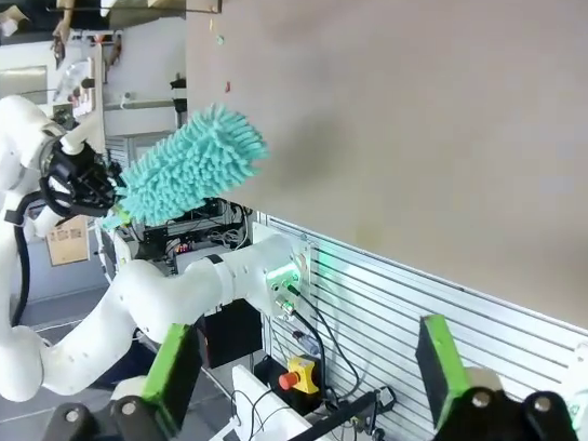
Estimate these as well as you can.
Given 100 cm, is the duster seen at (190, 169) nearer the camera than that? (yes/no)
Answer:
Yes.
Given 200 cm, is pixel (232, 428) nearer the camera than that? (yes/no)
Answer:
Yes.
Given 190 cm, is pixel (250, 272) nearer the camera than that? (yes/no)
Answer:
Yes.
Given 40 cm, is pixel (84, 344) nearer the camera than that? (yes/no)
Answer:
No.
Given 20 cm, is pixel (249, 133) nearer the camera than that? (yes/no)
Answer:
No.
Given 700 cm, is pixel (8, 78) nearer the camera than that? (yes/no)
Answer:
Yes.
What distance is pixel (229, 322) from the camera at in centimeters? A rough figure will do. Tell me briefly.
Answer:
It's about 225 cm away.
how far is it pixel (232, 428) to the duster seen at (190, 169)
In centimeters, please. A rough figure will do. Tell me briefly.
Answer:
Looks like 100 cm.
